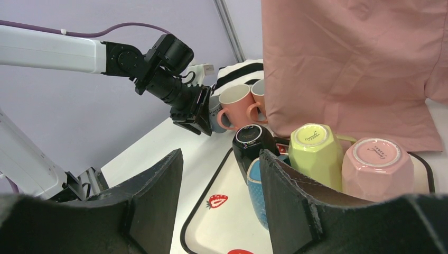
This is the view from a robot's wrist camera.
> Sweeping across the image from its right edge, which of the salmon-pink ceramic mug @ (232,107) or the pale pink faceted mug @ (377,164) would the gripper draw level with first?
the pale pink faceted mug
> Is it false that the pale pink faceted mug @ (377,164) sits right of the photo's centre?
no
> Suppose the picture is rotated 360 degrees. Which side of the gripper would the black mug @ (254,139) then be on, right or left?
right
